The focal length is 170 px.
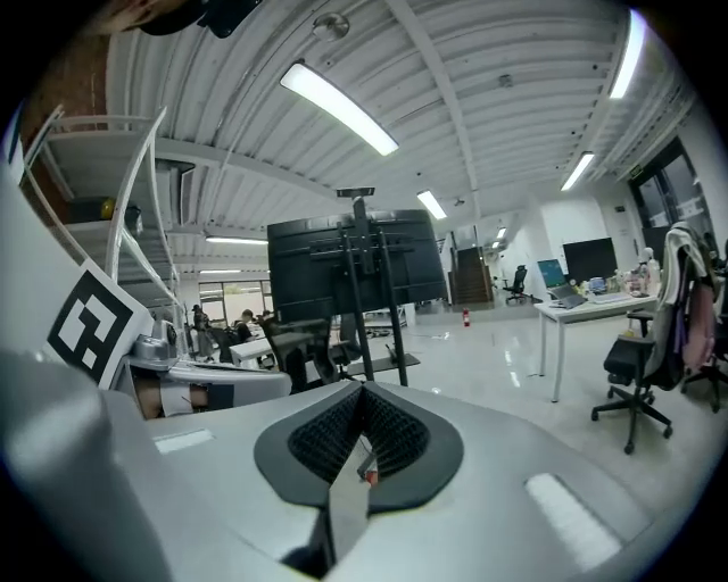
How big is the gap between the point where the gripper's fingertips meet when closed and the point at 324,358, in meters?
1.337

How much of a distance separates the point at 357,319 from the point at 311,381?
2.069 ft

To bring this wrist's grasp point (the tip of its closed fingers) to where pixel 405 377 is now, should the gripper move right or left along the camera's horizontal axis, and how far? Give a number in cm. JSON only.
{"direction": "right", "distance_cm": 25.8}

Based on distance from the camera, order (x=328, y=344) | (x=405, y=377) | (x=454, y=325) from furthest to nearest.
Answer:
(x=454, y=325), (x=328, y=344), (x=405, y=377)

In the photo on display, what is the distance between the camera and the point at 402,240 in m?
1.059

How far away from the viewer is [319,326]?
1.289m

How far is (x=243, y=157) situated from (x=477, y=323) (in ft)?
17.411

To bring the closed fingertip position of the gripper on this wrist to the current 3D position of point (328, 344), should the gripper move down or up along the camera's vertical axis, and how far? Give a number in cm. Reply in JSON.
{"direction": "down", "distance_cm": 35.2}

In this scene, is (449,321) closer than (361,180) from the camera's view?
No

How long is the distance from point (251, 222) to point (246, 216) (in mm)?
238

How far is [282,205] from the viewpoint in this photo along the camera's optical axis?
102.77 inches

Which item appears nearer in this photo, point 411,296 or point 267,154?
point 411,296

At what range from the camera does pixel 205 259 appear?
3.561 metres

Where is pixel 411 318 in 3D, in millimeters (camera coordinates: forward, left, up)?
(5039, -1414, -724)

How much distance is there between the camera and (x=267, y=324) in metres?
1.060

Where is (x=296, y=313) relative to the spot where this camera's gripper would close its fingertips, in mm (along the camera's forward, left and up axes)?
(904, 408, -60)

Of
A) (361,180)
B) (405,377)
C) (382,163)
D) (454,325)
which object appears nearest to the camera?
(405,377)

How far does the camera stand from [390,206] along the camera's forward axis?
10.758 ft

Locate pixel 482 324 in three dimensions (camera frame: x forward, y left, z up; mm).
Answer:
(3567, -2800, -702)

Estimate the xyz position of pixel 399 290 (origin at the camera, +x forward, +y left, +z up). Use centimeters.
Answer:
(109.8, -23.1, 2.8)

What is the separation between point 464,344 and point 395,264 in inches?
94.20

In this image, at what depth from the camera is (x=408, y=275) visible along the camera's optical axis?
1126 mm

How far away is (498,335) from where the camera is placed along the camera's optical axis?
2.624 m

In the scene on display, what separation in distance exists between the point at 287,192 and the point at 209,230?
1707mm

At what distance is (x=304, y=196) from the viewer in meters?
2.518

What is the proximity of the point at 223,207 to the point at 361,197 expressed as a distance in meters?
2.675

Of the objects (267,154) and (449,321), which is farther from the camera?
(449,321)
